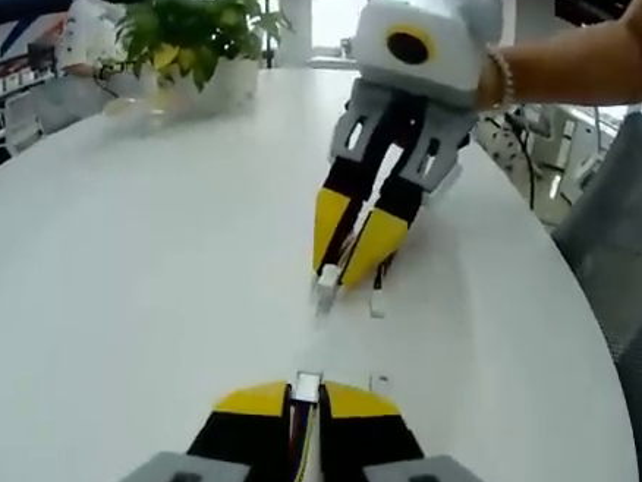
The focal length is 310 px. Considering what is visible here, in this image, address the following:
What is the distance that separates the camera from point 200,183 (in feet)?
1.03

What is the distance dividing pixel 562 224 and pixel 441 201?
0.14 meters

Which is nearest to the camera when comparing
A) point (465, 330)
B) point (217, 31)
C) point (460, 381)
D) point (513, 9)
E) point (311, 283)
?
point (460, 381)

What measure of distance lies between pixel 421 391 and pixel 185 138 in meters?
0.49

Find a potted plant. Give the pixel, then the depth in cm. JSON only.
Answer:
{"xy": [194, 30], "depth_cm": 45.9}

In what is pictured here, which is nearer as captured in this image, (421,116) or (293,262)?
(421,116)

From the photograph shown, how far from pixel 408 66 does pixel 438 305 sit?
0.472 feet

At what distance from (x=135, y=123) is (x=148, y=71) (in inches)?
5.42

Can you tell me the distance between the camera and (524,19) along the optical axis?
110.39 inches

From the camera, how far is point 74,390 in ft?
0.38

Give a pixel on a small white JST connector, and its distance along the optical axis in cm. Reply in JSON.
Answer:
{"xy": [308, 386], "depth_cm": 12.1}

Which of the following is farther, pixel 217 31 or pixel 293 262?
pixel 217 31

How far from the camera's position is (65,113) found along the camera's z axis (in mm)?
1703

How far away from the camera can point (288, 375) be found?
0.469 feet

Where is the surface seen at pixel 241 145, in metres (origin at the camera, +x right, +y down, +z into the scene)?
(-0.114, -0.137, 0.420)

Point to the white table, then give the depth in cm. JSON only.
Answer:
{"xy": [94, 301], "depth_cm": 17.1}

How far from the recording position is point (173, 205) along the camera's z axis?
0.28m

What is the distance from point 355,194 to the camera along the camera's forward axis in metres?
0.18

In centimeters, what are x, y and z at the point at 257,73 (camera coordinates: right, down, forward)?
(-13.6, -36.3, 59.3)

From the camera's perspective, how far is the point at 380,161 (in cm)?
19.8
